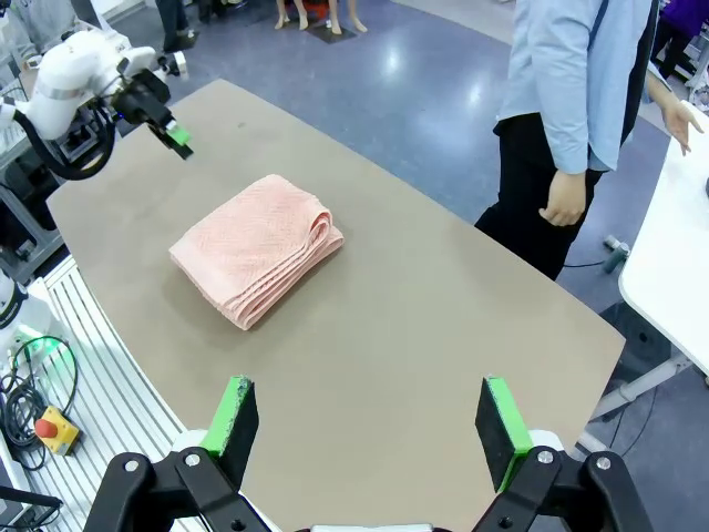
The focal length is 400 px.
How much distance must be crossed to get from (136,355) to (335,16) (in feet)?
10.15

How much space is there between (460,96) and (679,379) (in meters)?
2.06

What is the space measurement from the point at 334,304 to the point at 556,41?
0.57 meters

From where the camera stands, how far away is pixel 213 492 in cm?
8.1

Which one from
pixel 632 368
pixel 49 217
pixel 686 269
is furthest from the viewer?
pixel 49 217

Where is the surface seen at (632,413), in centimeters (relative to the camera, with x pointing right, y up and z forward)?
(113.2, -57.9, 130.3)

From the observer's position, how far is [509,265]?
0.68 m

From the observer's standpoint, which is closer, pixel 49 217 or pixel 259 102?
pixel 259 102

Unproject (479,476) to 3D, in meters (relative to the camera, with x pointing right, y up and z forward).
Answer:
(0.174, -0.288, 0.502)

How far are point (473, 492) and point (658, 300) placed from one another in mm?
542

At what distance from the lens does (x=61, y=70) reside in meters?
0.47

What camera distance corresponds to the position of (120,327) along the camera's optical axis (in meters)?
0.63

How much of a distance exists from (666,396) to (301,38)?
11.118ft

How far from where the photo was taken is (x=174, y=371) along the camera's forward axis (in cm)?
58.7

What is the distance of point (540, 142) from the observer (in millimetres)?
719

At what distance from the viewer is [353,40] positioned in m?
2.79

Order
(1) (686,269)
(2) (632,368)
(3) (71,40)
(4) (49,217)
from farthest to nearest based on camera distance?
(4) (49,217) → (2) (632,368) → (1) (686,269) → (3) (71,40)

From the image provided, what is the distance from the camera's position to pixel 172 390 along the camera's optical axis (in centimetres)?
57.0

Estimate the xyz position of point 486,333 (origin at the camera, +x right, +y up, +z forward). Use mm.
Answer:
(210, -97, 618)

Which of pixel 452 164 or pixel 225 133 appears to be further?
pixel 452 164

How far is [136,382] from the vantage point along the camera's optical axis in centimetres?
72.1

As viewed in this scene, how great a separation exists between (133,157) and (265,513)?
2.755 ft

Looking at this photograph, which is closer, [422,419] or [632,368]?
[422,419]
